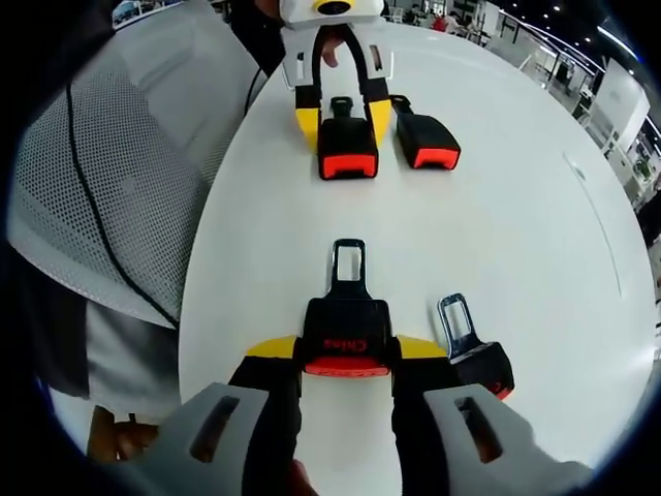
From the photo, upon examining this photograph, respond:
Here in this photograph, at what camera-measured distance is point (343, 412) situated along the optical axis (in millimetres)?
112

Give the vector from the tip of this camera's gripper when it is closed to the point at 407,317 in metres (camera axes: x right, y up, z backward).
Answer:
(0.044, 0.015, -0.014)

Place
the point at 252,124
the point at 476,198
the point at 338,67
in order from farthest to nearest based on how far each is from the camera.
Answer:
1. the point at 338,67
2. the point at 252,124
3. the point at 476,198

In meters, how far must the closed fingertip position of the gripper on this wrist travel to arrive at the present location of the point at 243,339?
0.070

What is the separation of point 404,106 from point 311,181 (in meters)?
0.174

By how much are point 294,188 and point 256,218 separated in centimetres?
4.4

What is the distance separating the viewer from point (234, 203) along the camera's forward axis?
0.187 m

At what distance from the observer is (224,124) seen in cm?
24.8

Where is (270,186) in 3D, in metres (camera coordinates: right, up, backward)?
(-0.063, 0.058, -0.194)

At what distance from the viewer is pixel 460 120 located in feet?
0.815

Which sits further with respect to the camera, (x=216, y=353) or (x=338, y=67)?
(x=338, y=67)

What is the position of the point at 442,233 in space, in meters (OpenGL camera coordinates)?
(0.087, 0.013, -0.167)

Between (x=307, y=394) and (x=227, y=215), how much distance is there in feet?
0.526

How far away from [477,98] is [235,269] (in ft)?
1.606

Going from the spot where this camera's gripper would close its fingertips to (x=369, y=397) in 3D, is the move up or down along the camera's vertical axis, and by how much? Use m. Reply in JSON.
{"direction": "down", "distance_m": 0.033}

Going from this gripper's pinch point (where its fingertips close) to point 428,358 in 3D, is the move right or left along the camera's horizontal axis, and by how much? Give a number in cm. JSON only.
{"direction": "right", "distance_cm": 3.5}

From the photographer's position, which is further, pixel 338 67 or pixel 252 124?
pixel 338 67

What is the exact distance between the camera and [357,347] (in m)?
0.112

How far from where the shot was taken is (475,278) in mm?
149

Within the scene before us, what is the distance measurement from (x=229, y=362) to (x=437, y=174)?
9.65 inches

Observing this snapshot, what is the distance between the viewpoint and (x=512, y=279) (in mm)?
146

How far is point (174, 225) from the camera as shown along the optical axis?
0.167 metres

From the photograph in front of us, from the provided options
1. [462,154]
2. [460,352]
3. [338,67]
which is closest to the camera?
[460,352]

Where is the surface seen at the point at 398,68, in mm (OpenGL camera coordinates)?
(131, 388, -343)

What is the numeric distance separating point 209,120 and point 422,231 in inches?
11.56

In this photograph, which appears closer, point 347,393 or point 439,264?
point 347,393

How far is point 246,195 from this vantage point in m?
0.191
